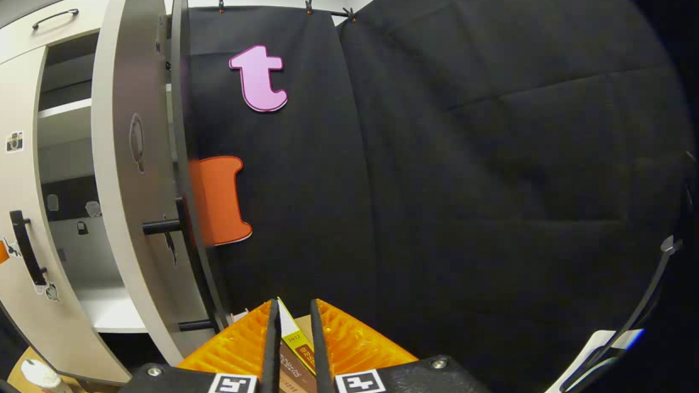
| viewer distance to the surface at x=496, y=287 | 65.9 cm |
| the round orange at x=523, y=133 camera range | Not in this picture |
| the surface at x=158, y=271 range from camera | 14.9 cm |
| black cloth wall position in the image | x=465, y=163 |
